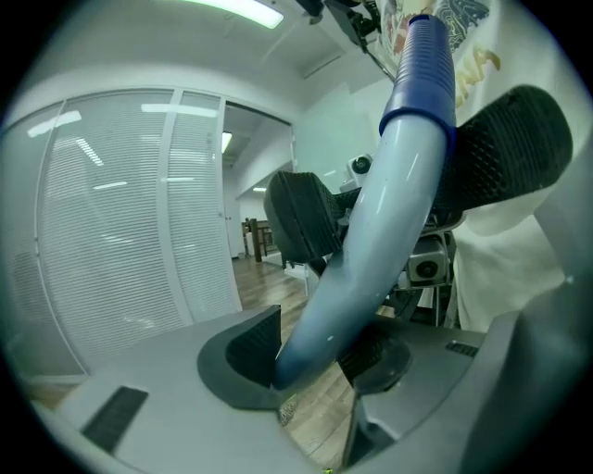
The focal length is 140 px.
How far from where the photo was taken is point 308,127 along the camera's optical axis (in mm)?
1531

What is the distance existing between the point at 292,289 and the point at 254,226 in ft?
9.033

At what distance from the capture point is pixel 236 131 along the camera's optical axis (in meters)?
3.188

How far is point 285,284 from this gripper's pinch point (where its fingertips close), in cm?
260.3

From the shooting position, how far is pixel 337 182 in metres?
1.419

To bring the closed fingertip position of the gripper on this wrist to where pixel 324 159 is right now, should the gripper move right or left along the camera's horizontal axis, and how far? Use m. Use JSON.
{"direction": "right", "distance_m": 0.289}

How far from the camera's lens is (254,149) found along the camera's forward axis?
11.063ft

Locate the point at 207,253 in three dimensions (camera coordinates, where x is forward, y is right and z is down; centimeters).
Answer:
(109.0, -79.8, 14.1)

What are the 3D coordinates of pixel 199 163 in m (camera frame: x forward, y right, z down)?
(1.003, -0.875, -0.653)

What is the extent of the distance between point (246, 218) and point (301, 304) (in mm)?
3925

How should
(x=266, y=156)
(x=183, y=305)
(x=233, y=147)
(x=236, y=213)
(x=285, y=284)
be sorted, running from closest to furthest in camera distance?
(x=183, y=305) → (x=285, y=284) → (x=266, y=156) → (x=233, y=147) → (x=236, y=213)

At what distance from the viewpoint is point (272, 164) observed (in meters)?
2.932

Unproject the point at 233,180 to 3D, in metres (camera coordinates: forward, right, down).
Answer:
(4.543, -2.351, -2.047)

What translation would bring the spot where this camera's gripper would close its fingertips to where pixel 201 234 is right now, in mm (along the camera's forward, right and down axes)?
(949, -839, -74)

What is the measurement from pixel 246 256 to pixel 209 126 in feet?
14.745

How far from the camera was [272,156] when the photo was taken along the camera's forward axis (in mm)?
2889

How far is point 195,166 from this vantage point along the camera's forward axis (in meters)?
0.986

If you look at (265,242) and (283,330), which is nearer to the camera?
(283,330)

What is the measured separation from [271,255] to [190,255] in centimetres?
378.1

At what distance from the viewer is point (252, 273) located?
341.2 cm

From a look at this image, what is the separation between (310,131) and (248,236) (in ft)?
13.151

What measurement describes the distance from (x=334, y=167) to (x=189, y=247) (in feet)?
5.271

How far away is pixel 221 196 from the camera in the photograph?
1165 mm

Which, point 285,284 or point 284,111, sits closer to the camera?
point 284,111

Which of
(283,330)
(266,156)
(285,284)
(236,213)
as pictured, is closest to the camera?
(283,330)

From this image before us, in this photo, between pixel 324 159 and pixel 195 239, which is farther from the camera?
pixel 324 159

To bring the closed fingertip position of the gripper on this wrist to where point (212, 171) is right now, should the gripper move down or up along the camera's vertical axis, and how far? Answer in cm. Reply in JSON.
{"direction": "up", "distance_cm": 65.1}
